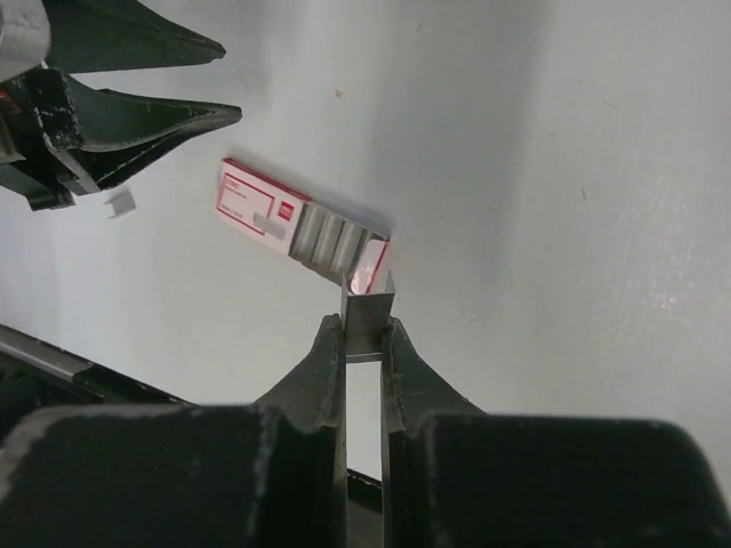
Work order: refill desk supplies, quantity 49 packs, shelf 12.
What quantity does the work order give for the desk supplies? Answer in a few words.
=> 49 packs
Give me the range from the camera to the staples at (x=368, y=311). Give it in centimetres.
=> 12.7
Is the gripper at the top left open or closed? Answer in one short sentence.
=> It is open, with a gap between its two dark fingers.
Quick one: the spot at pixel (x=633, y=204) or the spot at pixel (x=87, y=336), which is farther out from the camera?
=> spot at pixel (x=87, y=336)
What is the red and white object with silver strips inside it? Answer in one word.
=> Box
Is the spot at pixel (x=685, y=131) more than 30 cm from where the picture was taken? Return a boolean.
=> False
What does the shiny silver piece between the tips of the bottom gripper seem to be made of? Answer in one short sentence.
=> It seems to be made of metal.
